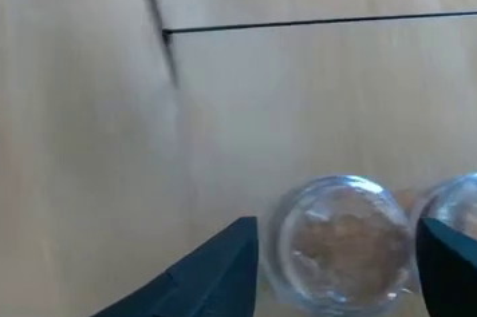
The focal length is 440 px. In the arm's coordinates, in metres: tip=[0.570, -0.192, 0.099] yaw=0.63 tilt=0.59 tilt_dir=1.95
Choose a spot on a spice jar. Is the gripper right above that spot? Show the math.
Spice jar: at (339, 238)
Where the gripper would land: (340, 234)
Error right in the image ≈ -0.002 m
Error up in the image ≈ -0.001 m
Image right, in the arm's axes = (cos(yaw), sin(yaw)) = (cos(0.63), sin(0.63)) = (0.808, 0.589)
Image up, in the arm's axes = (-sin(yaw), cos(yaw)) = (-0.589, 0.808)
Move = error right · image right + error up · image up = -0.002 · (0.808, 0.589) + (-0.001) · (-0.589, 0.808) = (-0.001, -0.002) m
Goal = tip + move = (0.570, -0.192) + (-0.001, -0.002) = (0.569, -0.194) m
Length of the move = √((-0.001)² + (-0.002)²) = 0.002 m
Lined up (within 0.02 m)? 0.002 < 0.02, so yes
